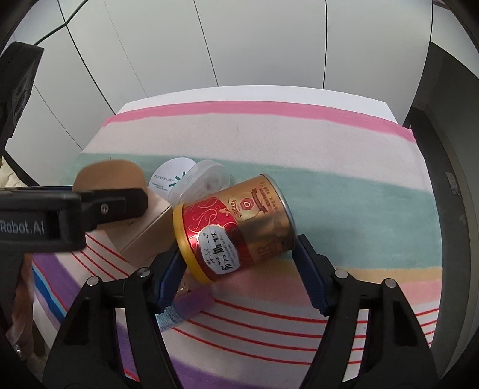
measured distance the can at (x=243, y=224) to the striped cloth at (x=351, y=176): 5 in.
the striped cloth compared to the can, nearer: The can.
